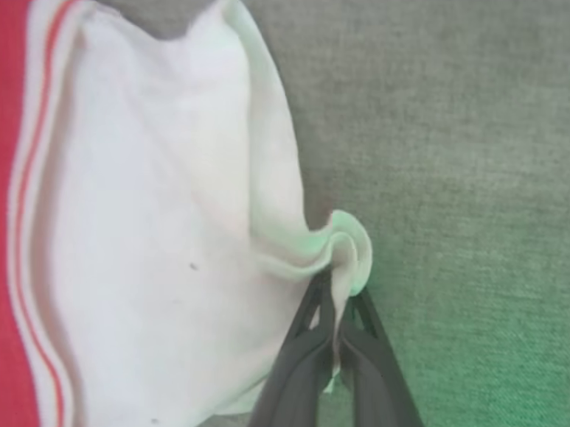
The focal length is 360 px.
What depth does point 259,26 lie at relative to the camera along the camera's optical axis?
0.346 ft

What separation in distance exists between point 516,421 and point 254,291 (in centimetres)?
7.9

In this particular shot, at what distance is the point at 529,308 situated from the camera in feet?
0.28

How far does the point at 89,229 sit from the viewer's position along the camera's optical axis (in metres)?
0.11

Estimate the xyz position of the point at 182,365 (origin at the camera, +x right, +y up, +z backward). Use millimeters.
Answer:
(-28, -42, -104)

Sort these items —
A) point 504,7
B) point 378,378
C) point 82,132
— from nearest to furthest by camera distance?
point 378,378 → point 504,7 → point 82,132

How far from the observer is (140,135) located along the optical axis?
10.5 centimetres

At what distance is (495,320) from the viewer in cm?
8.9

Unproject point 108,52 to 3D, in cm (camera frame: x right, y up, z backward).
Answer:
(-4.9, 4.5, -10.8)

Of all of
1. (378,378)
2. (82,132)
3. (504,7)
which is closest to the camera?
(378,378)

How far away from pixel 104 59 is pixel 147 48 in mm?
13

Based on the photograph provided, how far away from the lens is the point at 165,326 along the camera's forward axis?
0.345 feet

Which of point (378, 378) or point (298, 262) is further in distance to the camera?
point (298, 262)

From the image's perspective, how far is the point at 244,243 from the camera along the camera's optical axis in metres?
0.10

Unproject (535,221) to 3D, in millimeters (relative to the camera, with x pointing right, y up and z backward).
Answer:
(64, -2, -85)

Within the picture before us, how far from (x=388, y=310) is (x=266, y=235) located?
39 millimetres

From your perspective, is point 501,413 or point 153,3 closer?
point 501,413

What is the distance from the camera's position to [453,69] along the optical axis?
9.1 cm

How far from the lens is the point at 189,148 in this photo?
10.1 centimetres

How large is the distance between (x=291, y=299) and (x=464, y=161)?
0.188 feet

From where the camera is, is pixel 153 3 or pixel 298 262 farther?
pixel 153 3

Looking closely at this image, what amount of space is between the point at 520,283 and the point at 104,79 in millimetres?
126

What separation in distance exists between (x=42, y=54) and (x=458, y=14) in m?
0.12
